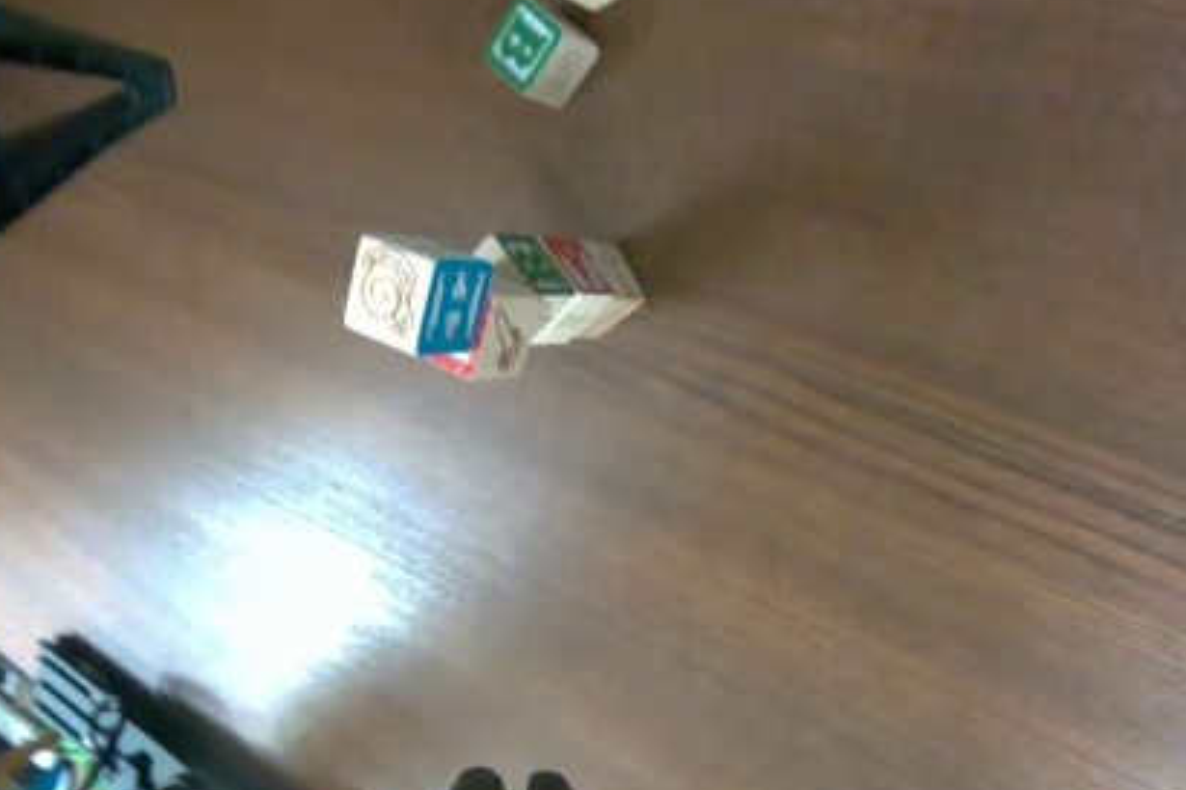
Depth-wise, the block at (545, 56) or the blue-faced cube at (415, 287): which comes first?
the blue-faced cube

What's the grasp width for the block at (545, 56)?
4.1cm

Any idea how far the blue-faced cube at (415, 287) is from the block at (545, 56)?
15.9cm

